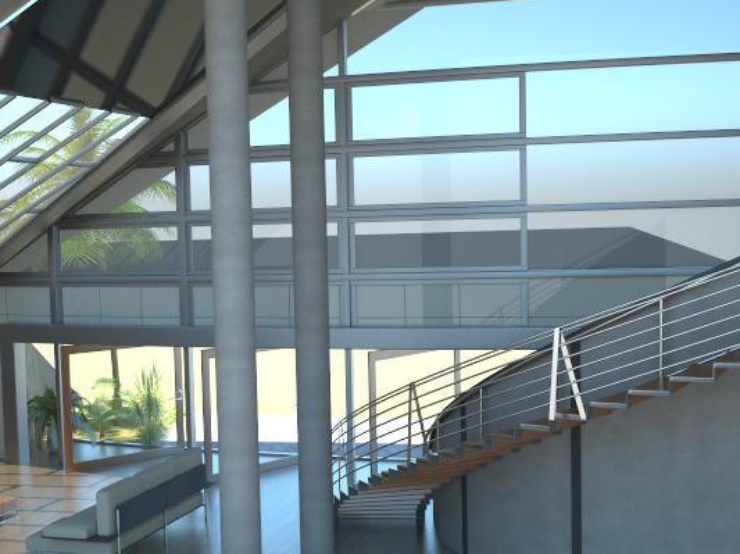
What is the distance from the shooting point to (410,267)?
1715 centimetres

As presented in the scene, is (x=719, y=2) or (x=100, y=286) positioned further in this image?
(x=100, y=286)

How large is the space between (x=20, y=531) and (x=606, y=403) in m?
7.99

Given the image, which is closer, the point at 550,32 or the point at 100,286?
the point at 550,32

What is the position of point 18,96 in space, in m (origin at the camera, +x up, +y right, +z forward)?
(1.98, -3.85, 13.35)

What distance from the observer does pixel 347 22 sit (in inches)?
678

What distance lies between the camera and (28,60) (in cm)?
1258

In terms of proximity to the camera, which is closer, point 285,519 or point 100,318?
point 285,519

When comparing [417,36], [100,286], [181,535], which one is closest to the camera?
[181,535]

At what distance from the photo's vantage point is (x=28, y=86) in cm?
1324

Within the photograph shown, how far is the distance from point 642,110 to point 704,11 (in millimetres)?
1454

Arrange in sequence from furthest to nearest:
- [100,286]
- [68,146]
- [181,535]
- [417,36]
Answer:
[100,286], [417,36], [68,146], [181,535]

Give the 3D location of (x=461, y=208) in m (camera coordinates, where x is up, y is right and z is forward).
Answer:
(0.92, 1.23, 16.91)

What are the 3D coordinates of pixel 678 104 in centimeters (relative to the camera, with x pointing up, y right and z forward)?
(222, 398, 1649)

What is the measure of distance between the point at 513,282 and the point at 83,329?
21.6ft

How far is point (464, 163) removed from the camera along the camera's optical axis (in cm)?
1693

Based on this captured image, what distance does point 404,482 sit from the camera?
13288 millimetres

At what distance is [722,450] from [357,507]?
4939 mm

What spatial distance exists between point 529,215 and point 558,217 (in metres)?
0.38

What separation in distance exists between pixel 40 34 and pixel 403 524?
23.9ft

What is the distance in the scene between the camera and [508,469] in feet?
42.2

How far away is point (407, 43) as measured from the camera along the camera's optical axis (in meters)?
17.0

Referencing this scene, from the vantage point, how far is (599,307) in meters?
16.7
